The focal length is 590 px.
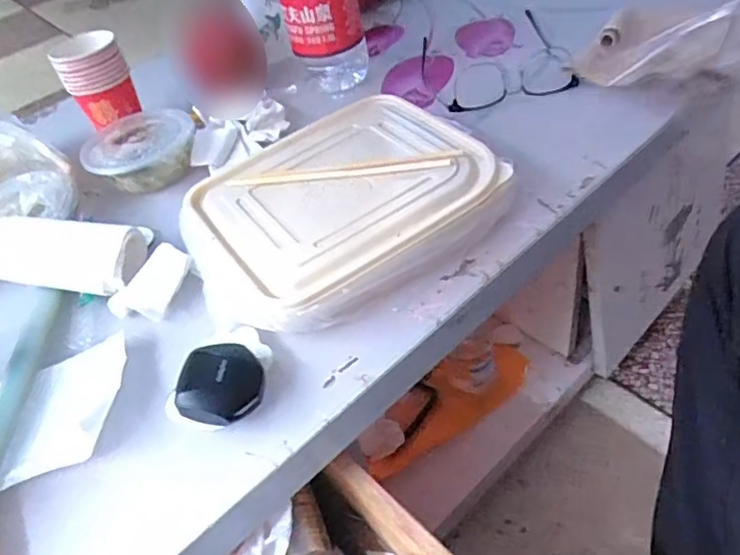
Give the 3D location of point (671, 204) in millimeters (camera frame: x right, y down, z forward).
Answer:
(366, -88, 713)

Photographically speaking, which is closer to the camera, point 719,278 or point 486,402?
point 719,278

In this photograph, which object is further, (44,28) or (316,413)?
(44,28)

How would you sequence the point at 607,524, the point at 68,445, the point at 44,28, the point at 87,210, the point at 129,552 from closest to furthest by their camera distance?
the point at 129,552
the point at 68,445
the point at 87,210
the point at 607,524
the point at 44,28

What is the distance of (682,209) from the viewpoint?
73.1 centimetres

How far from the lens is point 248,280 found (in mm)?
415

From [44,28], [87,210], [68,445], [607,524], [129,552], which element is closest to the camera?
[129,552]

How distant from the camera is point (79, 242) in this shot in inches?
18.71

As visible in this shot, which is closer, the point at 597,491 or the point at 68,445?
the point at 68,445

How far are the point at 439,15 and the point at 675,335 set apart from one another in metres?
0.576

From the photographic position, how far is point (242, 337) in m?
0.415

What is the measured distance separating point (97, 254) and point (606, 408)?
2.173ft

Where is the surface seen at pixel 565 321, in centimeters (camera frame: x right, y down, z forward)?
(24.7, 5.5, 74.2)

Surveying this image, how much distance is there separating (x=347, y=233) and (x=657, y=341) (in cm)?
64.5

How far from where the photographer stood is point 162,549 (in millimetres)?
331

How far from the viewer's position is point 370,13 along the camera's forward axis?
2.568 ft

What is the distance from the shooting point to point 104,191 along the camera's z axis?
22.74 inches

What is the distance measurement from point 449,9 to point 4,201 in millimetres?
544

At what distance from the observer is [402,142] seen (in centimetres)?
48.7

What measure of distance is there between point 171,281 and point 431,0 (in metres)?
0.502

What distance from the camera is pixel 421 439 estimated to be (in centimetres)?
71.6

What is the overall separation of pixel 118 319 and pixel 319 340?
0.170 metres

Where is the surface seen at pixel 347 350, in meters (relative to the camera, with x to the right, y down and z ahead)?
(-0.016, 0.050, 0.403)
